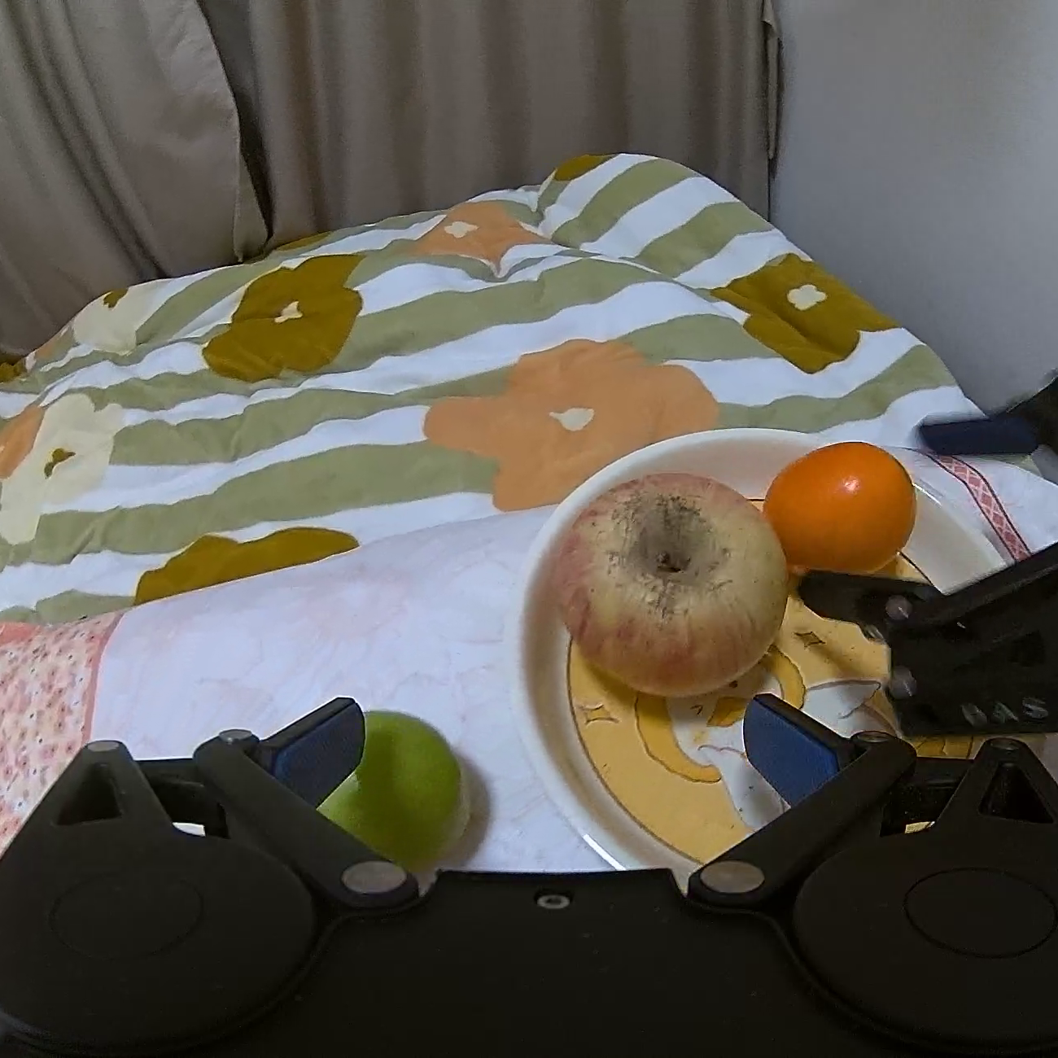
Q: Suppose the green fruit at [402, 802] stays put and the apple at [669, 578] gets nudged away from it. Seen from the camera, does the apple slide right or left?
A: right
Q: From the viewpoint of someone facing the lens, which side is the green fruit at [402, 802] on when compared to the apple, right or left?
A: right
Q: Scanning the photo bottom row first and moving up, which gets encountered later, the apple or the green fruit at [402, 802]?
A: the apple
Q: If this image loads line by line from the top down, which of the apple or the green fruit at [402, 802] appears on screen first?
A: the apple
